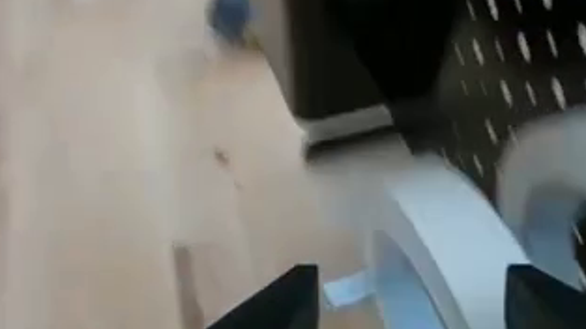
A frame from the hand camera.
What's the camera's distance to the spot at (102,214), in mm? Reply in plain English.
The spot at (102,214) lies at roughly 377 mm from the camera.
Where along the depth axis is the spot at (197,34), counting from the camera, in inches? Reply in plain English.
Relative to the camera, the spot at (197,34) sits at a depth of 18.4 in.
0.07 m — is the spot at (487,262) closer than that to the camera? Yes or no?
No
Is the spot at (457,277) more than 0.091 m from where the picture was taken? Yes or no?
Yes
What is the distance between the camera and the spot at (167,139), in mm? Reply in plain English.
In camera coordinates, the spot at (167,139) has a depth of 410 mm.
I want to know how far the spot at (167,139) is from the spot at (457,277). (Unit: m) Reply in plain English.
The distance of the spot at (167,139) from the spot at (457,277) is about 0.301 m.
